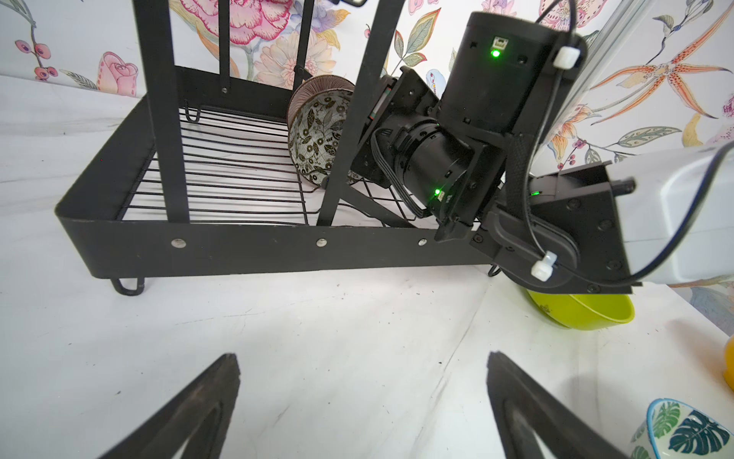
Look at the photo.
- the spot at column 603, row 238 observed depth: 128mm
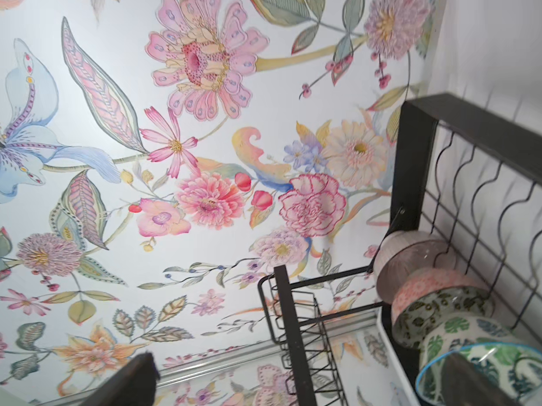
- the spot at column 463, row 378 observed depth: 77mm
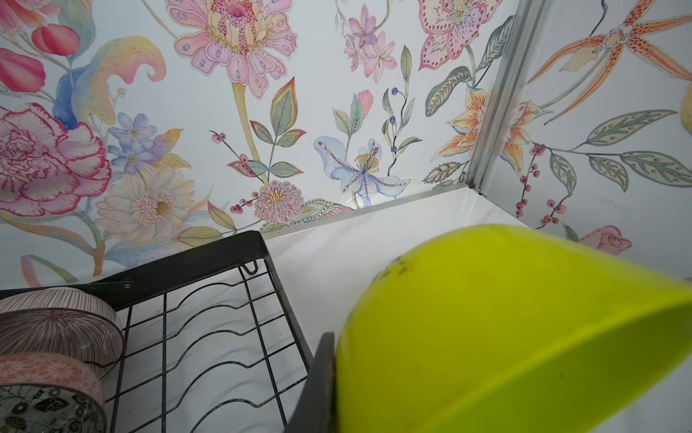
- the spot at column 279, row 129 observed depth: 397mm
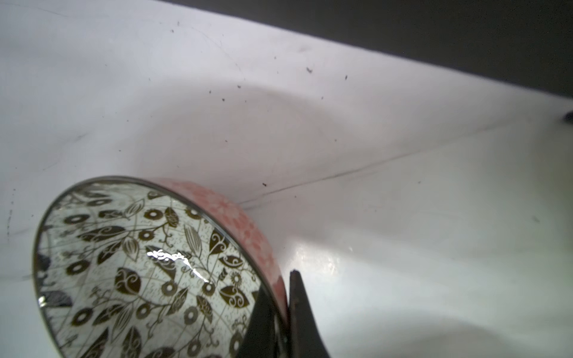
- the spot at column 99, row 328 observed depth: 107mm
